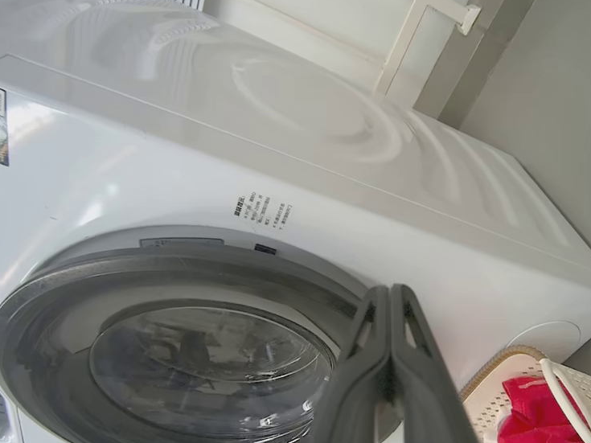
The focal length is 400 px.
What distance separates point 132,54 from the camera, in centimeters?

45.9

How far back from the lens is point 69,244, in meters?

0.430

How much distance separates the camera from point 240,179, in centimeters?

37.1

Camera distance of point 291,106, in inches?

20.0

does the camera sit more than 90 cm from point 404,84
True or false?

true

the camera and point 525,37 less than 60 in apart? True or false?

true

